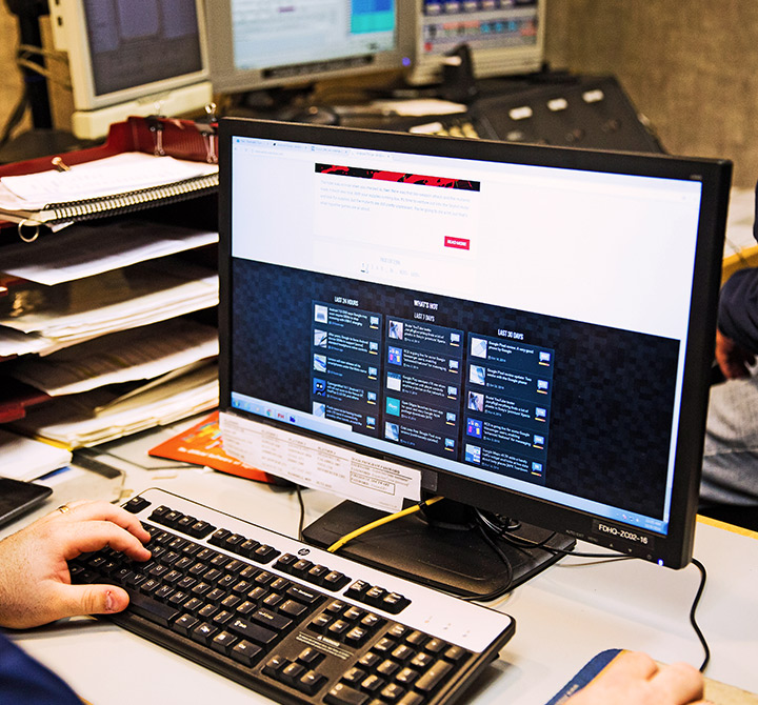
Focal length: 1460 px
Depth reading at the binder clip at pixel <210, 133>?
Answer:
1.52 meters
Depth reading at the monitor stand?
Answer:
1.27 meters
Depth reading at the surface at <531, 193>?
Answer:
1.14 meters
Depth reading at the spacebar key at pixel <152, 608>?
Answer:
1.17 meters
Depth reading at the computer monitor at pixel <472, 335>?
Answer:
1.19 meters
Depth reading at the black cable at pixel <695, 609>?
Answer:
1.19 meters
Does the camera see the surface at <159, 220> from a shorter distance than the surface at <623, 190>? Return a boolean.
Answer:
False
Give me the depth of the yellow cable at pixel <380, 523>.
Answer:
1.30 meters
